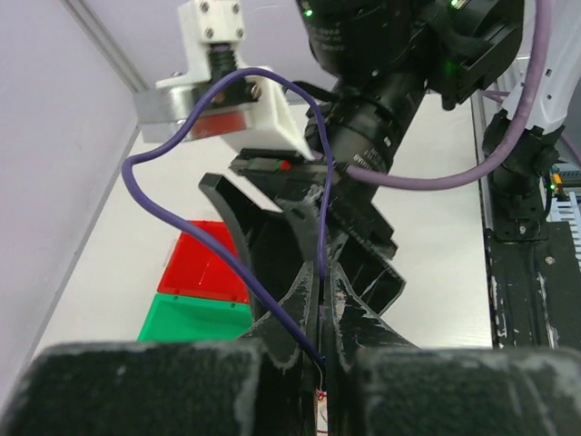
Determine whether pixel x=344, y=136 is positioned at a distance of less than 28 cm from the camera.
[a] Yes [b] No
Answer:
a
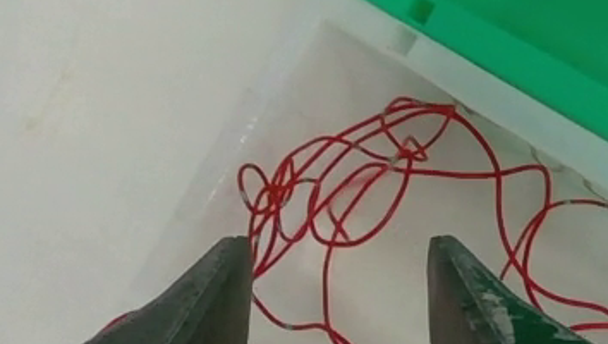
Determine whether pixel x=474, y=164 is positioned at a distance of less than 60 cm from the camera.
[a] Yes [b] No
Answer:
a
